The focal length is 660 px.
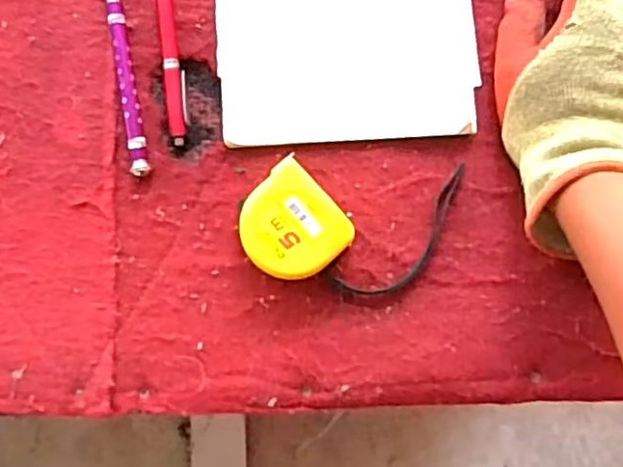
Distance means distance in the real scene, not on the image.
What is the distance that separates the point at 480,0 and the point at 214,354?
0.315 meters

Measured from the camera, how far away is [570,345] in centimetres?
46.2

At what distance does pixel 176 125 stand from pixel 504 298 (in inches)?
10.09

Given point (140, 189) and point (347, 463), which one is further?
point (347, 463)

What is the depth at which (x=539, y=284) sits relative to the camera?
461 mm

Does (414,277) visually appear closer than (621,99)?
No

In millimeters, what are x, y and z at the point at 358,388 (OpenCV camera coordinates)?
(31, 102, 459)

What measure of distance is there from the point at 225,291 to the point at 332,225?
8.8 centimetres

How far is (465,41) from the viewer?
1.526 feet

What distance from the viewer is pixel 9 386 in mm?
443

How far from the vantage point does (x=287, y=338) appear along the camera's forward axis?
1.495 feet

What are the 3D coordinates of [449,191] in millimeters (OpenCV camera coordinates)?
(96, -30, 460)

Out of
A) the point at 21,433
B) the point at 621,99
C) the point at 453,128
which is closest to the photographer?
the point at 621,99

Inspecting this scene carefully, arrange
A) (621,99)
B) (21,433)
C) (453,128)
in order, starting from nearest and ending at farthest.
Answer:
(621,99) < (453,128) < (21,433)

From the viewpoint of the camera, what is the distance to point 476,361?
0.462m

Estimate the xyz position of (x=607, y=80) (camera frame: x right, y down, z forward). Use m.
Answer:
(0.186, -0.097, 0.412)

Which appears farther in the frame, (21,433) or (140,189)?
(21,433)

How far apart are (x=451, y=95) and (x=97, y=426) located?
3.498ft

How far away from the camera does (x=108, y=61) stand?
1.473 ft

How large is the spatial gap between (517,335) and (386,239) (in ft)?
0.358

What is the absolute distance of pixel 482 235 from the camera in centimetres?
46.5

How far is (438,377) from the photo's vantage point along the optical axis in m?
0.460

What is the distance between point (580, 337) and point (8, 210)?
0.399 m
